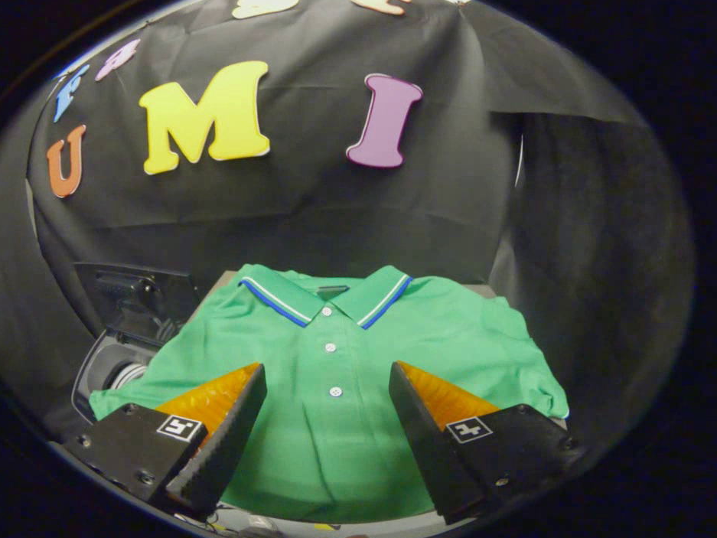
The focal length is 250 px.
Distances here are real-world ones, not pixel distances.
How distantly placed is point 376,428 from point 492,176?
642mm

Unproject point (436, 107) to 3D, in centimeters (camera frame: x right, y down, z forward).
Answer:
(19.8, -43.5, 43.5)

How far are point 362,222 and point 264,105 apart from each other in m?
0.418

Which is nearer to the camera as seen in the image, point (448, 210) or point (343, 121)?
point (343, 121)

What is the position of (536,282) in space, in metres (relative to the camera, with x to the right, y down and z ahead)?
(0.452, 0.035, 0.497)

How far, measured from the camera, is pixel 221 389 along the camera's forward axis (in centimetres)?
9.6

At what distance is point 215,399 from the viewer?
0.277 feet

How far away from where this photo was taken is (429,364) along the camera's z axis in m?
0.161

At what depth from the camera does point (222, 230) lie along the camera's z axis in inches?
22.92

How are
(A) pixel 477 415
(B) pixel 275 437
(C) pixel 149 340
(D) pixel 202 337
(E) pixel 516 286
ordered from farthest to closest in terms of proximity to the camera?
(E) pixel 516 286 > (C) pixel 149 340 > (D) pixel 202 337 > (B) pixel 275 437 > (A) pixel 477 415

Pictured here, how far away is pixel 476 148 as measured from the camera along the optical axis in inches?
18.97

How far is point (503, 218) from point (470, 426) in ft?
2.155

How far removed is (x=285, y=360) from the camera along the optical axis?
6.20 inches

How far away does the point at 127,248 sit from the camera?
548mm

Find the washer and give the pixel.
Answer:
(105,367)

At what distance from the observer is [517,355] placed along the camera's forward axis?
161 millimetres

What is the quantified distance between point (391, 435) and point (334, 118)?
0.601 meters

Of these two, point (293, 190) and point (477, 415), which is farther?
point (293, 190)
